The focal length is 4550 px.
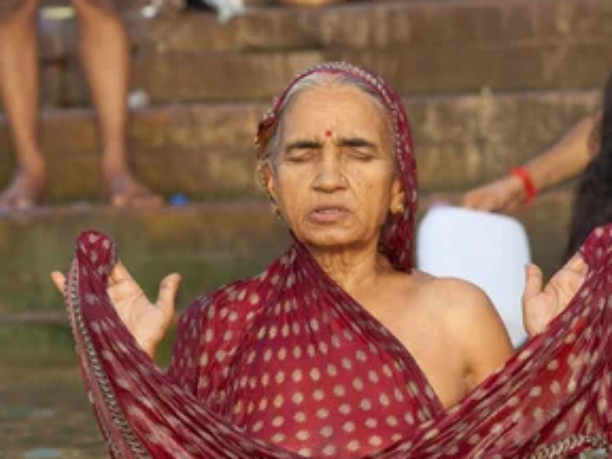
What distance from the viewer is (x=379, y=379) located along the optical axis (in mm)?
9060

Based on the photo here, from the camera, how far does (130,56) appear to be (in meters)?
20.2

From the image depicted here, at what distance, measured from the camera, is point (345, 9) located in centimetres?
2070

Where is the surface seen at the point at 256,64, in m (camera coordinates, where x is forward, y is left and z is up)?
(20.38, 0.22, 0.74)

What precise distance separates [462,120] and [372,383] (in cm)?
1059

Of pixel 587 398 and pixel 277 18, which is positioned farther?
pixel 277 18

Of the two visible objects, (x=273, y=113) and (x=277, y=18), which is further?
(x=277, y=18)

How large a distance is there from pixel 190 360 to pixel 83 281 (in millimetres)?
328

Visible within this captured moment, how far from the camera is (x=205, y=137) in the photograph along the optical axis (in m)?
19.6

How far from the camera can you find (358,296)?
367 inches

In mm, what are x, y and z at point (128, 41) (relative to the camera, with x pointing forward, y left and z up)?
(20194, 787, 834)

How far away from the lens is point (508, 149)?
64.2 ft

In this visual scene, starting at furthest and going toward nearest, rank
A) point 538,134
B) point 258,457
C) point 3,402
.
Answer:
point 538,134 > point 3,402 > point 258,457

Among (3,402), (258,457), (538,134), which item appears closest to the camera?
(258,457)

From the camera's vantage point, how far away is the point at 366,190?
9.00 meters

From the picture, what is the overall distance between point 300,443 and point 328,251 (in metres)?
0.46

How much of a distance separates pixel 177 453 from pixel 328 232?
1.73 feet

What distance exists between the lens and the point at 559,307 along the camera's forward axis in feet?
29.4

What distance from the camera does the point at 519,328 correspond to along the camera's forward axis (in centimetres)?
1369

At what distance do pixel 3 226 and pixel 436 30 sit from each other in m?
2.89

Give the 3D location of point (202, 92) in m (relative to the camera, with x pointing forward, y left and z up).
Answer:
(20.53, 0.46, 0.62)

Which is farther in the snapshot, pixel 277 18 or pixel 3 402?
pixel 277 18

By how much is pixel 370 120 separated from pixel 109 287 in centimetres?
67
